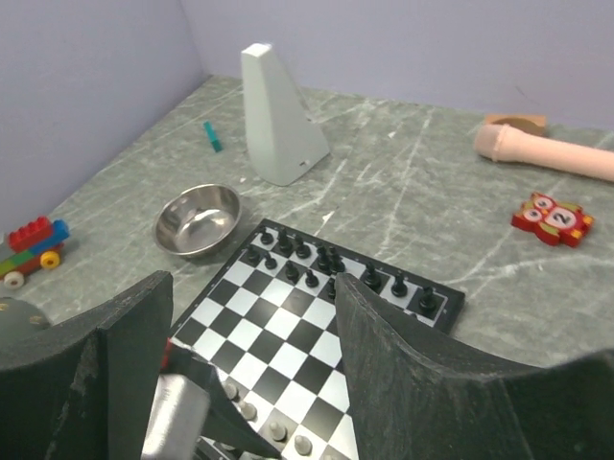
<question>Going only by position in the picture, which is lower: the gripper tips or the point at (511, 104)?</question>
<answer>The gripper tips</answer>
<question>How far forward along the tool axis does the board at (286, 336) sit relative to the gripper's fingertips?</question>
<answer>12.5 centimeters</answer>
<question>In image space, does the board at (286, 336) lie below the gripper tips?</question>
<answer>Yes</answer>
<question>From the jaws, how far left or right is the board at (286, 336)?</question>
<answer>Right: 2.6 centimeters</answer>
